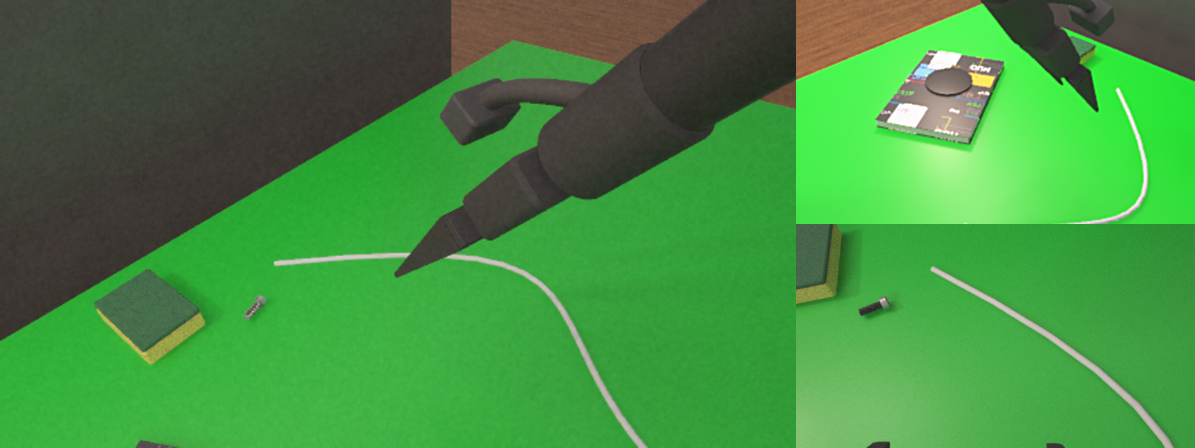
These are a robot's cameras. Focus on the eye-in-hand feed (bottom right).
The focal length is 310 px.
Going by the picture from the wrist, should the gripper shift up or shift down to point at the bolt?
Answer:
Up.
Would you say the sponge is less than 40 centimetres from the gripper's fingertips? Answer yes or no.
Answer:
Yes.
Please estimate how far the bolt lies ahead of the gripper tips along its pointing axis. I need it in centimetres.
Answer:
17.6 centimetres.
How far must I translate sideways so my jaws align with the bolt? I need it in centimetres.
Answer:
Left: 10.1 centimetres.
